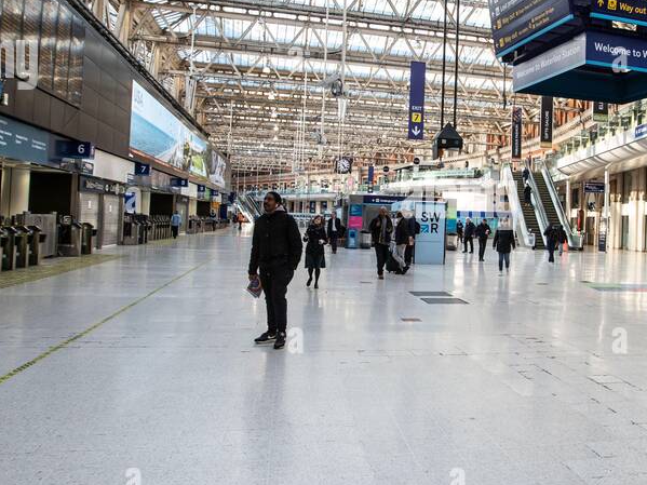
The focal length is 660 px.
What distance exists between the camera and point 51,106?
2006cm

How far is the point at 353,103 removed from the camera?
51.8 metres

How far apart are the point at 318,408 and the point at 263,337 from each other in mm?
2772

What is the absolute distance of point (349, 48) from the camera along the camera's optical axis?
1545 inches

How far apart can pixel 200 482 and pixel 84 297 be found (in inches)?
356

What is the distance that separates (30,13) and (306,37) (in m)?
20.7

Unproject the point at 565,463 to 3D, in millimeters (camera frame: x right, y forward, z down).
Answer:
(1386, 3567, 1272)

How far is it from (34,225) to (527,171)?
26.3m

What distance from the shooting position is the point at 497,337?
7.92m

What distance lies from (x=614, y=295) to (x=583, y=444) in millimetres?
9988

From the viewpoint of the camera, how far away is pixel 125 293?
1270cm

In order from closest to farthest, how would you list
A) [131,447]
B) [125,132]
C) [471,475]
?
[471,475], [131,447], [125,132]

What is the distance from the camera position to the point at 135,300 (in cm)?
1161

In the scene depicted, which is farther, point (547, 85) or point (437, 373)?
point (547, 85)

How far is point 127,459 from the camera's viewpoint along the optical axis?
3949mm

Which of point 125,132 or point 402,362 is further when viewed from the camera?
point 125,132

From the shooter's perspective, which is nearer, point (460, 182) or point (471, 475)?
point (471, 475)

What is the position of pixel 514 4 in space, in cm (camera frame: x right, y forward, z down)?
(342, 1134, -422)

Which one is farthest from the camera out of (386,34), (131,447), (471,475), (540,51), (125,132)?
(386,34)

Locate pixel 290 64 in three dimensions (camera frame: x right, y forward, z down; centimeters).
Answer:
(-185, 4568, -1188)

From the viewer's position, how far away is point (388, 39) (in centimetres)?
4242

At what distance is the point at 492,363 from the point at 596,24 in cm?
638

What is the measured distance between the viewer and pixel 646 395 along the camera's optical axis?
16.4 ft
